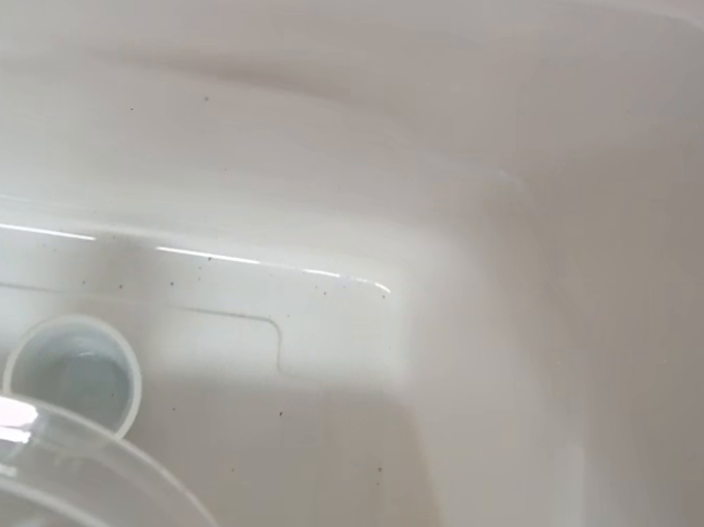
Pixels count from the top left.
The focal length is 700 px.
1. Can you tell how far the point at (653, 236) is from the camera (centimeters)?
15.6 cm
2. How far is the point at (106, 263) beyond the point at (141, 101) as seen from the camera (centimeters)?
8.8 cm
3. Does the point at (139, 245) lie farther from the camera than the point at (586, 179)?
yep
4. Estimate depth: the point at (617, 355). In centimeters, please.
16.2 cm
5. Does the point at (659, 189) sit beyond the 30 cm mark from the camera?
nope
